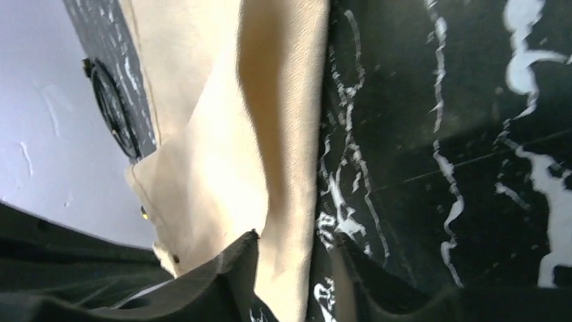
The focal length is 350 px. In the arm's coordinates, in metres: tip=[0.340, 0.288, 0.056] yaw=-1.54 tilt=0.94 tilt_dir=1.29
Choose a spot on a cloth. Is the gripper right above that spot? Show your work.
Cloth: at (242, 38)
Going straight down, the gripper lands at: (359, 205)
Error right in the image ≈ -0.060 m
Error up in the image ≈ 0.069 m
Image right, in the arm's axes = (cos(yaw), sin(yaw)) = (cos(-1.54), sin(-1.54)) = (0.031, -1.000)
Image up, in the arm's axes = (-sin(yaw), cos(yaw)) = (1.000, 0.031)
Move = error right * image right + error up * image up = -0.060 * (0.031, -1.000) + 0.069 * (1.000, 0.031) = (0.067, 0.062) m
Target = tip + move = (0.340, 0.288) + (0.067, 0.062) = (0.407, 0.350) m
Length of the move = sqrt(0.067^2 + 0.062^2) = 0.091 m
Lined up (within 0.02 m)? 0.091 >= 0.02, so no
